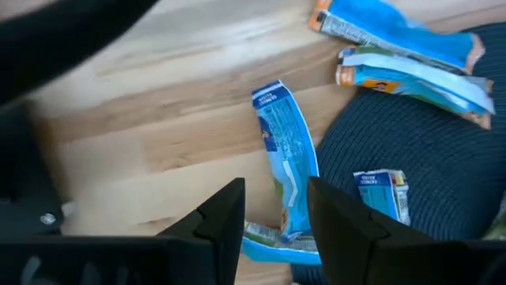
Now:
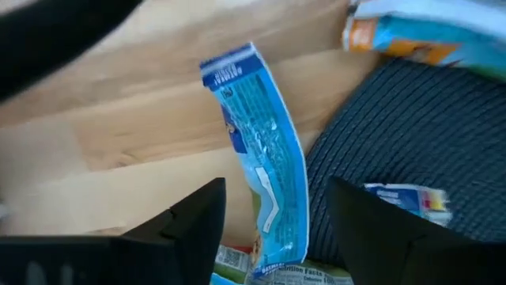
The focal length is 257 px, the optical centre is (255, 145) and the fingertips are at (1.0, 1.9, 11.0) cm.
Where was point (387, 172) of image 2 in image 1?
[367, 163]
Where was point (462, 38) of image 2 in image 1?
[402, 78]
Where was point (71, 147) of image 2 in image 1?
[136, 154]
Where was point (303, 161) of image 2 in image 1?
[314, 156]
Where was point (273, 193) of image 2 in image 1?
[294, 180]
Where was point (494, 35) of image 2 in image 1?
[419, 76]
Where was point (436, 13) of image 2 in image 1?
[387, 63]
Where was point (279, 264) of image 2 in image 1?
[299, 232]
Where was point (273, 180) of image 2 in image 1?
[294, 170]
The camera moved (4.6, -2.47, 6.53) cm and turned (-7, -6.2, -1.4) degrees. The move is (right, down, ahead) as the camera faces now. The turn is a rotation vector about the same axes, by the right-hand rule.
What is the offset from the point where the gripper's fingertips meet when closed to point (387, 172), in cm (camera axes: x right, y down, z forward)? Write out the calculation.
Match in image 1: (367, 163)
Lens distortion: small
Corrected for the turn = (367, 163) rotated by (7, 6.2, 1.4) degrees = (402, 135)
Disparity in y = 135 - 172 = -37 px
Pixels from centre = 135 - 145 = -10 px
Depth = (focal length * move down - pixels from centre * move ahead) / disparity = (257 * (-2.47) - (-10) * 6.53) / (-37) = (-634.79 - (-65.3)) / (-37) = -569.49 / (-37) = 15.4 cm
Right of the camera = (x - centre x) * depth / focal length = (387 - 255) * 15.4 / 257 = 7.9 cm
Down from the camera = (y - centre y) * depth / focal length = (172 - 145) * 15.4 / 257 = 1.6 cm
From the fingertips = (right, down, depth) - fingertips = (7.9, 1.6, 15.4) - (1.0, 1.9, 11.0) = (6.9, -0.3, 4.4) cm
Between the fingers? no
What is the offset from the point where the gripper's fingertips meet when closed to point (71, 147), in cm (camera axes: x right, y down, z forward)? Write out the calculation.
Match in image 1: (136, 154)
Lens distortion: small
Corrected for the turn = (136, 154) rotated by (7, 6.2, 1.4) degrees = (168, 120)
Disparity in x = 168 - 71 = 97 px
Pixels from centre = 168 - 255 = -87 px
Depth = (focal length * move right - pixels from centre * move ahead) / disparity = (257 * 4.6 - (-87) * 6.53) / 97 = (1182.2 - (-568.11)) / 97 = 1750.31 / 97 = 18.0 cm
Right of the camera = (x - centre x) * depth / focal length = (71 - 255) * 18.0 / 257 = -12.9 cm
Down from the camera = (y - centre y) * depth / focal length = (147 - 145) * 18.0 / 257 = 0.1 cm
From the fingertips = (right, down, depth) - fingertips = (-12.9, 0.1, 18.0) - (1.0, 1.9, 11.0) = (-13.9, -1.8, 7.0) cm
Between the fingers? no
